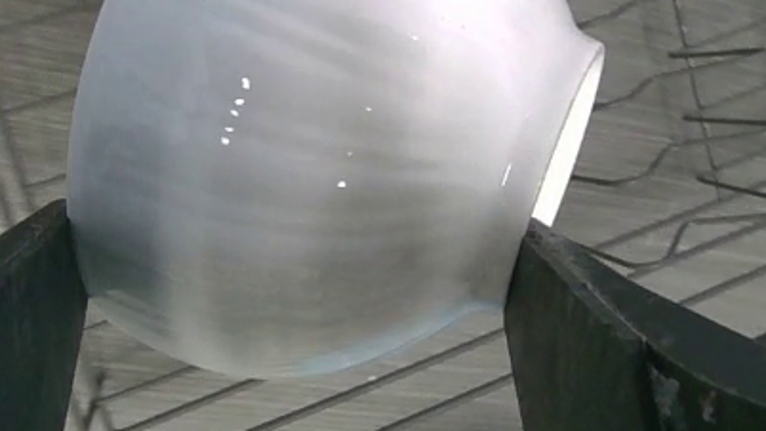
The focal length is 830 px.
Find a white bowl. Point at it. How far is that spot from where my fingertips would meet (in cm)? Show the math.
Where the fingertips would meet: pixel (294, 226), depth ≈ 14.9 cm
White bowl: pixel (343, 63), depth ≈ 12.0 cm
Ahead = object depth − fingertip depth = 12.0 − 14.9 = -2.9 cm
Right of the fingertips ≈ 0.8 cm
Down from the fingertips ≈ -2.7 cm
Straight-line distance = √(ahead² + right² + down²) = √((-2.9)² + 0.8² + (-2.7)²) = 4.0 cm
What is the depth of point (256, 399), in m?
0.368
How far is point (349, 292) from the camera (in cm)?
12.7
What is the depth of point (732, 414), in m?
0.067
